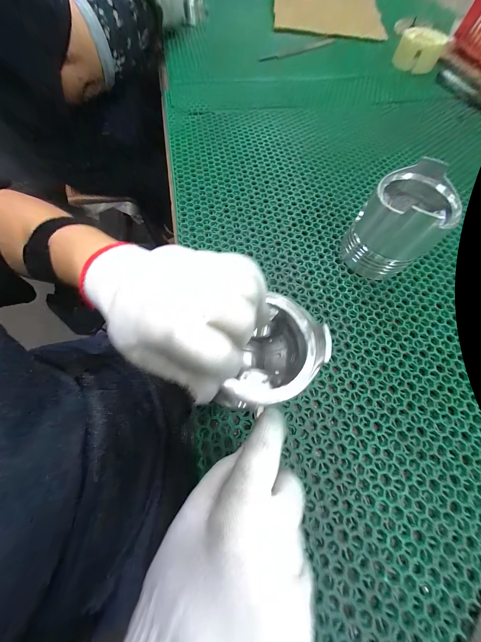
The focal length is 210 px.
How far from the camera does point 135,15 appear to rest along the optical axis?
0.408 metres

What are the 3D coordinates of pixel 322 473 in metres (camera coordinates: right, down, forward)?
(0.075, 0.139, 0.191)

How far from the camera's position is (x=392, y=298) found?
0.861 ft

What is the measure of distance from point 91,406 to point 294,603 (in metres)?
0.244

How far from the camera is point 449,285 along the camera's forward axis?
27.1cm

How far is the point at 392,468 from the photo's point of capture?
0.193 metres

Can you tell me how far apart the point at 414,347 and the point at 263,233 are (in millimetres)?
235

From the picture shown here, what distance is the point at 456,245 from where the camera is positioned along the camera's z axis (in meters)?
0.298

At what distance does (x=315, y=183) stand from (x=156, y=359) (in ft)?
1.217

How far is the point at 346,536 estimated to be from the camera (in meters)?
0.175

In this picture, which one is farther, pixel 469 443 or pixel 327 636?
pixel 469 443

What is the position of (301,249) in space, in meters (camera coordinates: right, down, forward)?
(0.084, -0.098, 0.289)

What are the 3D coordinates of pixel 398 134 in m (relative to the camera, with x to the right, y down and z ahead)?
(0.303, -0.357, 0.402)

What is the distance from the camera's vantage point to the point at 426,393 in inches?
8.64

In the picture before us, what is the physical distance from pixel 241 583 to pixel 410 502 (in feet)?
0.576

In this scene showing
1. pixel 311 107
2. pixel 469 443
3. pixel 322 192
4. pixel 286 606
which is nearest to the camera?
pixel 286 606

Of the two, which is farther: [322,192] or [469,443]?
[322,192]

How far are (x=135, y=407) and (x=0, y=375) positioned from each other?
17.6 centimetres

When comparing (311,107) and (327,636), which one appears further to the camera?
(311,107)

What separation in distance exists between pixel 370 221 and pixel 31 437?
0.376 meters

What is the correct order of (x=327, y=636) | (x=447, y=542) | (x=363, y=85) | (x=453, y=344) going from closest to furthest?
(x=327, y=636), (x=447, y=542), (x=453, y=344), (x=363, y=85)

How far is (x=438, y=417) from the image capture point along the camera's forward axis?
211mm

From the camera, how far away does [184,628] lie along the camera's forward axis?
0.088 metres
